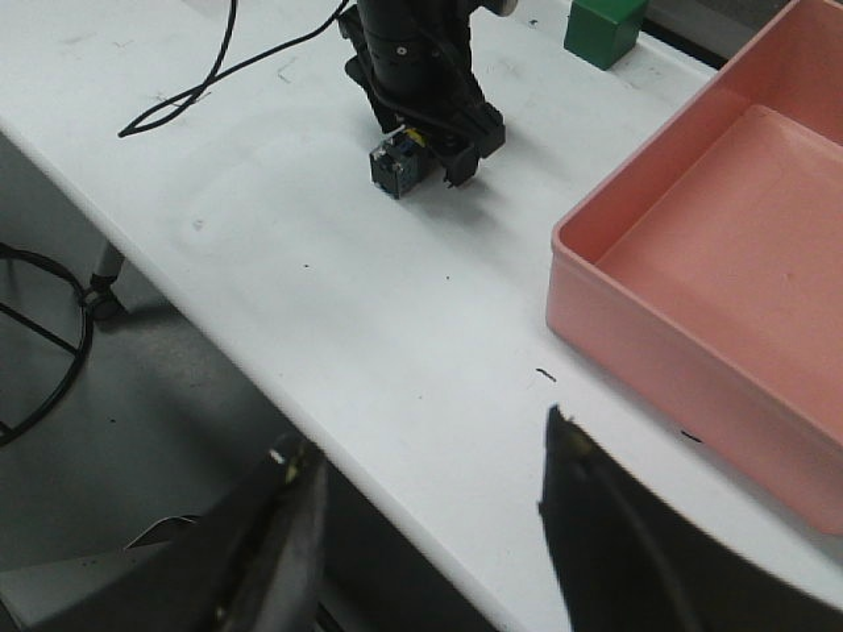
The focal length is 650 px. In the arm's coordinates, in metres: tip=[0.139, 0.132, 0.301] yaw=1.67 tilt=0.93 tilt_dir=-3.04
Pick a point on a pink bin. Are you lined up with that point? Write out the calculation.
Pink bin: pixel (698, 273)
Where the gripper would land if lowered straight down: below the image
Offset right in the image: about 0.196 m
Offset up in the image: about 0.235 m
Image right, in the arm's axes = (cos(yaw), sin(yaw)) = (cos(1.67), sin(1.67)) = (-0.099, 0.995)
Image up, in the arm's axes = (-sin(yaw), cos(yaw)) = (-0.995, -0.099)
Move = offset right * image right + offset up * image up = 0.196 * (-0.099, 0.995) + 0.235 * (-0.995, -0.099) = (-0.253, 0.172) m
Goal = tip + move = (0.139, 0.132) + (-0.253, 0.172) = (-0.114, 0.304) m
Distance to move = sqrt((-0.253)^2 + 0.172^2) = 0.306 m
Lined up (within 0.02 m)? 0.306 >= 0.02, so no
